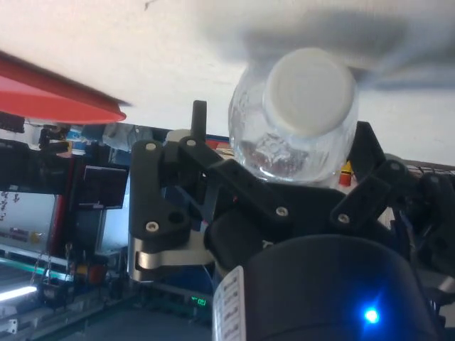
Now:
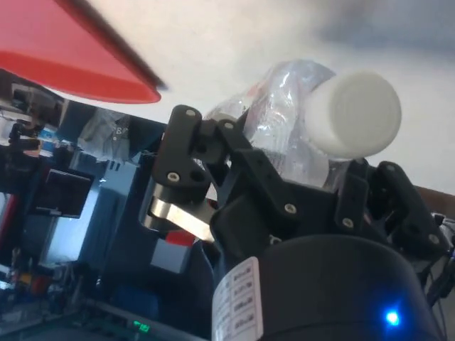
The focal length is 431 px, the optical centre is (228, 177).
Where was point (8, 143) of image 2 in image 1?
[39, 149]
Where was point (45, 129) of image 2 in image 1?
[71, 130]
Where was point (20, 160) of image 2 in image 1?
[54, 163]
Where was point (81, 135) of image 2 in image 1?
[105, 132]
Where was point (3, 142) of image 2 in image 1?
[34, 148]
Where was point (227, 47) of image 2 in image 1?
[150, 76]
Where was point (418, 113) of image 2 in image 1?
[360, 110]
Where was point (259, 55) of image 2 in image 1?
[182, 80]
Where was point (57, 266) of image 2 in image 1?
[112, 254]
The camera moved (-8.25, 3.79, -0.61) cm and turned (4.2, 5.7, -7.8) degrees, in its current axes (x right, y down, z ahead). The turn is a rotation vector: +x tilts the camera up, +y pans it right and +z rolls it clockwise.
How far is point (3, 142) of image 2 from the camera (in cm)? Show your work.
Same point in image 1: (34, 148)
Lens distortion: small
Without the rotation = (34, 148) rotated by (-4.2, -5.7, 7.8) degrees = (-15, 149)
Shift in x = -15 − 3 = -18 px
Pixels from centre = -15 − 228 = -243 px
Depth = (focal length × move right − pixels from centre × move ahead) ÷ shift = (431 × (-8.25) − (-243) × (-0.61)) ÷ (-18) = (-3555.75 − 148.23) ÷ (-18) = -3703.98 ÷ (-18) = 205.8 cm
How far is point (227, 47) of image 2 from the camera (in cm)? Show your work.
Same point in image 1: (150, 76)
Lens distortion: small
Without the rotation = (150, 76) rotated by (-4.2, -5.7, 7.8) degrees = (119, 94)
Shift in x = 119 − 227 = -108 px
Pixels from centre = 119 − 228 = -109 px
Depth = (focal length × move right − pixels from centre × move ahead) ÷ shift = (431 × (-8.25) − (-109) × (-0.61)) ÷ (-108) = (-3555.75 − 66.49) ÷ (-108) = -3622.24 ÷ (-108) = 33.5 cm
